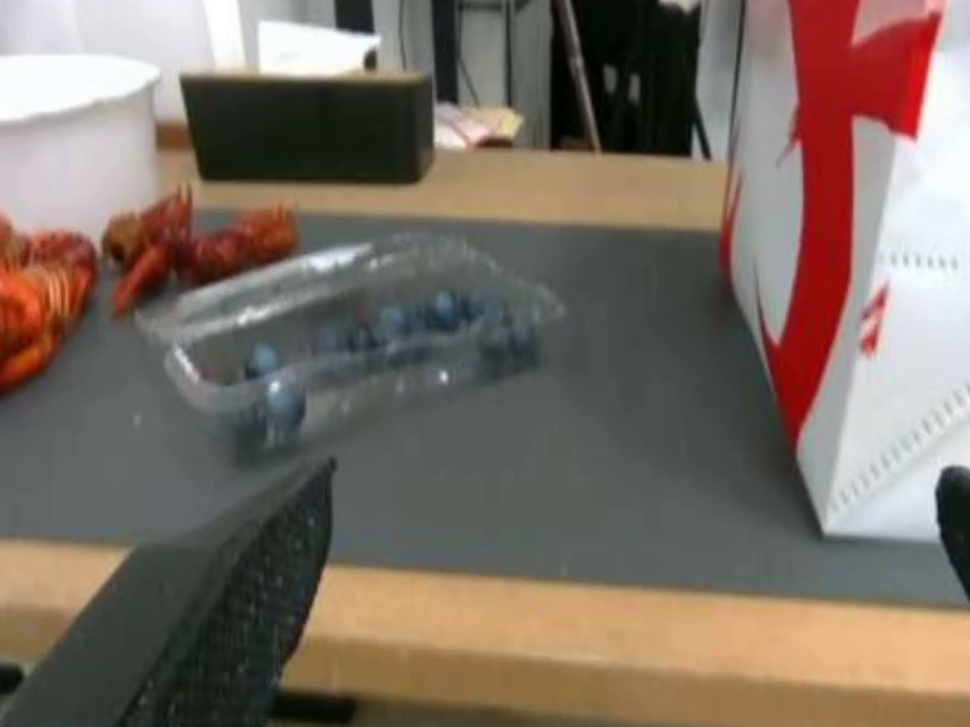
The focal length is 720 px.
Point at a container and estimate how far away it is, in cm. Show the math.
Location: (349, 361)
Endpoints: (177, 388), (523, 279)
Size in the image = √((523 − 177)² + (388 − 279)²) = 363 px
True size ≈ 20.2 cm
Depth = focal length × true size / size in the image = 720 × 20.2 / 363 = 40.1 cm
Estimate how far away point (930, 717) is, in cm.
25.6
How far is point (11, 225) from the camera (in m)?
0.457
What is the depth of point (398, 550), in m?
0.312
